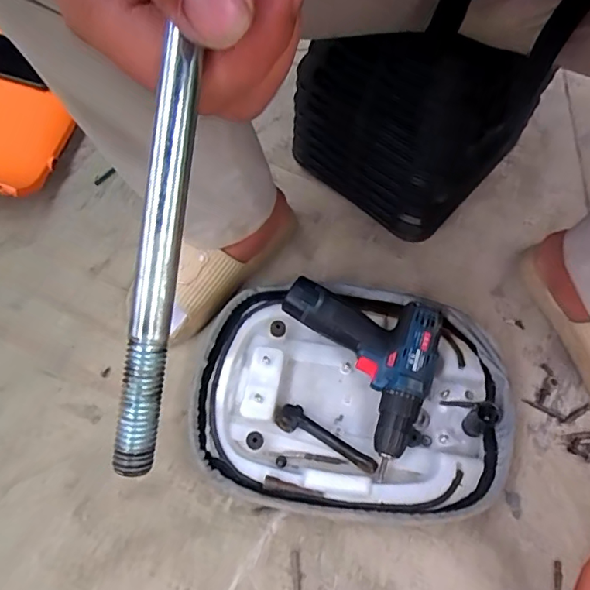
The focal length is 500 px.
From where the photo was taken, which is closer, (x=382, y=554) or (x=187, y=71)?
(x=187, y=71)

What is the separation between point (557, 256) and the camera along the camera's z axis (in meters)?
0.64

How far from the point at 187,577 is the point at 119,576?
72mm

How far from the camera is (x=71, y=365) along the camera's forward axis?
0.64 metres

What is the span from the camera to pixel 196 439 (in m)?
0.56

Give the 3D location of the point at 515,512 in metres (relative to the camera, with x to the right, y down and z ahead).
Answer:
(0.244, 0.241, 0.552)

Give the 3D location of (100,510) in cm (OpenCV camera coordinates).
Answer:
(-21.9, 24.3, 56.1)

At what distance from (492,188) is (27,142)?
0.80m

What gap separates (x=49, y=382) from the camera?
624 millimetres

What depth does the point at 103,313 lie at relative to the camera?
2.212 ft

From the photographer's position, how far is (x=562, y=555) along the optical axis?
20.75 inches

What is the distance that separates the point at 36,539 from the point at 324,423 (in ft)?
1.12

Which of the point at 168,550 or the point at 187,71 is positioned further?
the point at 168,550

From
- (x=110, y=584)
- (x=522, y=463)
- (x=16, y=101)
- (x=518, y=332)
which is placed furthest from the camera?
(x=16, y=101)

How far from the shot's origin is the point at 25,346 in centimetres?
64.5

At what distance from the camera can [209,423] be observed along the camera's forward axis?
0.58m

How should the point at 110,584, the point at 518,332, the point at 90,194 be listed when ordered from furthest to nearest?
the point at 90,194 > the point at 518,332 > the point at 110,584

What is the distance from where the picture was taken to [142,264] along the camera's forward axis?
0.14m

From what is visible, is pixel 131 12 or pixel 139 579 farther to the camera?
pixel 139 579

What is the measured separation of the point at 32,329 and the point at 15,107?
425 mm

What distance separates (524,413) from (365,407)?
196 mm

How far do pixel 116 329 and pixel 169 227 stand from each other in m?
0.57

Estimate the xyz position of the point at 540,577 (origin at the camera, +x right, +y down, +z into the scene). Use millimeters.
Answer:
(256, 295, 520)
